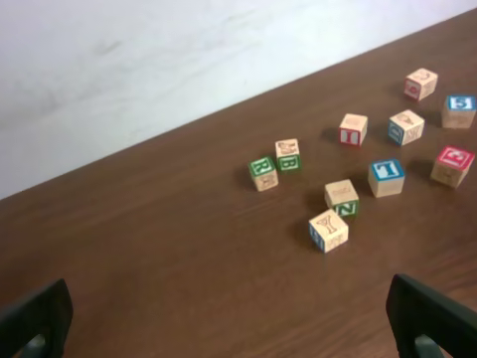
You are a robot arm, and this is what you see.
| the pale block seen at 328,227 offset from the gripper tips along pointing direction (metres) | 0.220 |
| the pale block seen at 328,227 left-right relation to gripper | right |
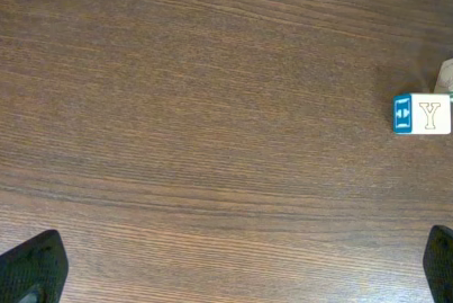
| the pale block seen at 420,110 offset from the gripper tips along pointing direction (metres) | 0.177 |
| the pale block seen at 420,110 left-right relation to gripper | right |
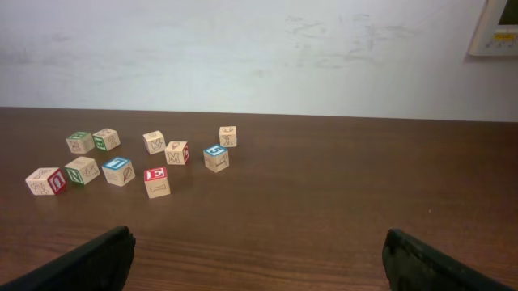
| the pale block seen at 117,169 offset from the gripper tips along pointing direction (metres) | 0.263 |
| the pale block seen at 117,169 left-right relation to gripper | left |
